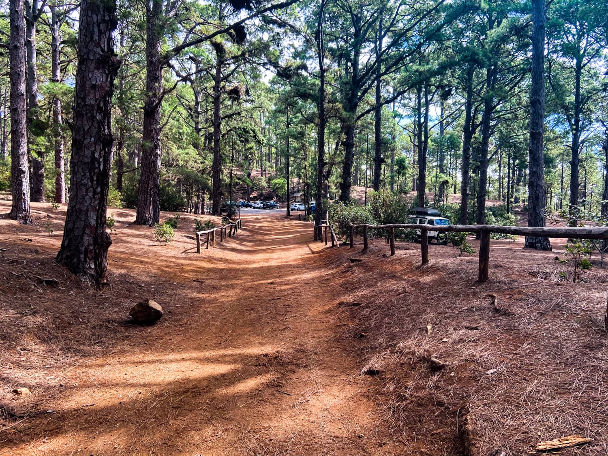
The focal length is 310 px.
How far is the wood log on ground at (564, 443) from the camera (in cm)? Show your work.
Endpoints: (536, 449), (592, 438)
Actual size: about 35.3 cm
Size in the image = sqrt((592 - 536)^2 + (449 - 438)^2) = 57 px
Depth = focal length * actual size / size in the image = 310 * 35.3 / 57 = 192.0 cm
